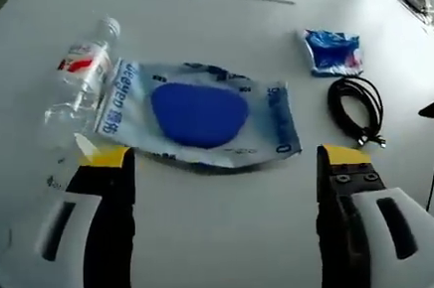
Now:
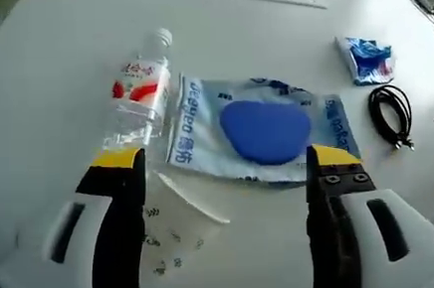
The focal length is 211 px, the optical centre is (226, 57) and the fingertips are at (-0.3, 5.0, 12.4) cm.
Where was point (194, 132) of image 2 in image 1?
[124, 107]
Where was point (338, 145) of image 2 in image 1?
[278, 134]
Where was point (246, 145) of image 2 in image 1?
[173, 125]
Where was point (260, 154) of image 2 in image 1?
[186, 135]
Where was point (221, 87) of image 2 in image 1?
[156, 70]
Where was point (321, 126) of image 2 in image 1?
[260, 113]
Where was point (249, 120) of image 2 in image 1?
[179, 102]
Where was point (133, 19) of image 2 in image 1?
[97, 14]
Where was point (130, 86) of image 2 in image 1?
[70, 61]
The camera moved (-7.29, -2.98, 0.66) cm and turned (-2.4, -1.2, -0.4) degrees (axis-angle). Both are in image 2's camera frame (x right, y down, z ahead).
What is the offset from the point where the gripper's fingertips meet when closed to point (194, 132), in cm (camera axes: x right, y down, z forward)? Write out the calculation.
Match in image 1: (124, 107)
Lens distortion: too large to triangulate
Estimated depth: about 19.9 cm
Right of the camera: about -3.2 cm
Down from the camera: about 7.5 cm
Offset = (right, down, depth) - fingertips = (-3.2, 7.5, 19.9) - (-0.3, 5.0, 12.4) = (-2.9, 2.5, 7.5) cm
Between the fingers? no
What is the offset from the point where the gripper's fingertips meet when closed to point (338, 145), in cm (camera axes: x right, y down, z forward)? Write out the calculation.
Match in image 1: (278, 134)
Lens distortion: too large to triangulate
Estimated depth: about 20.7 cm
Right of the camera: about 13.3 cm
Down from the camera: about 10.4 cm
Offset = (right, down, depth) - fingertips = (13.3, 10.4, 20.7) - (-0.3, 5.0, 12.4) = (13.6, 5.4, 8.3) cm
Between the fingers? no
